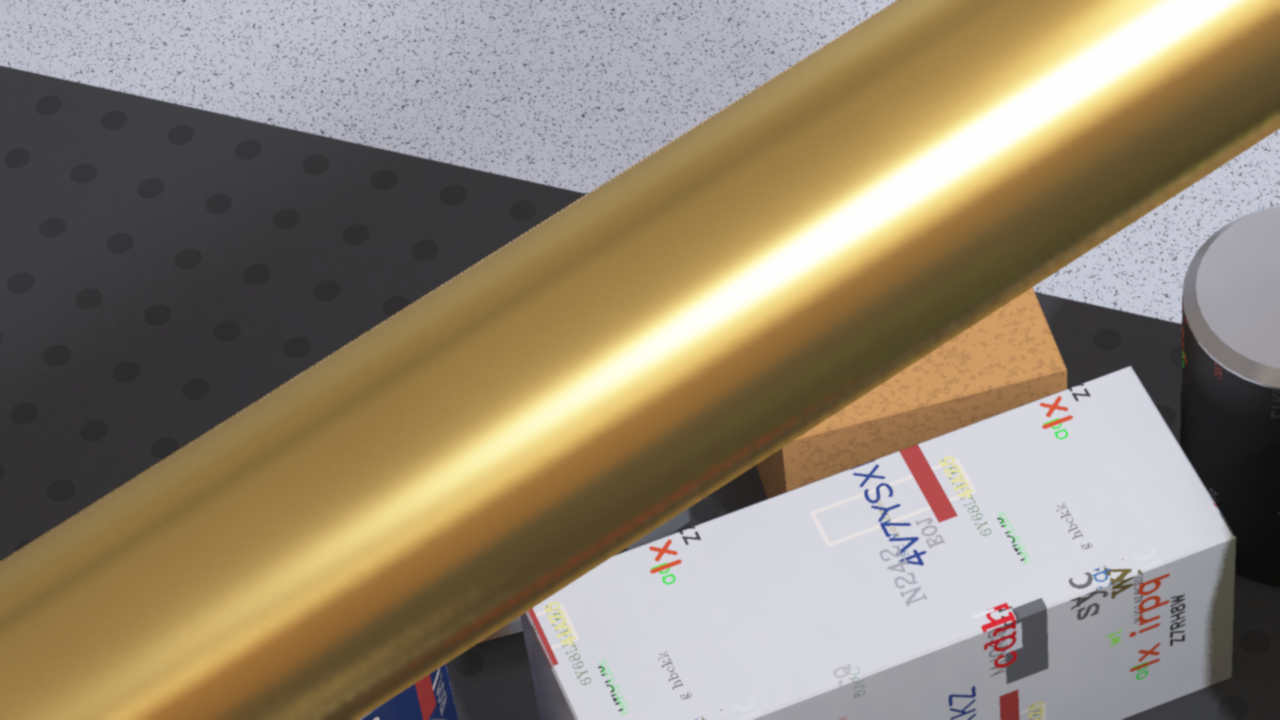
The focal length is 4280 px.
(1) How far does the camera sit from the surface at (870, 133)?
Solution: Around 2.3 feet.
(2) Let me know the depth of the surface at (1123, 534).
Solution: That's 4.2 feet.
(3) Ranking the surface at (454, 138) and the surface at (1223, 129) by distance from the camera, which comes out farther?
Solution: The surface at (454, 138) is more distant.
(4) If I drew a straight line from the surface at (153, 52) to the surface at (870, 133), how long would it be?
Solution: Estimated: 6.1 feet.
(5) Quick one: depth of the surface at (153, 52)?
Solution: Maybe 8.3 feet.
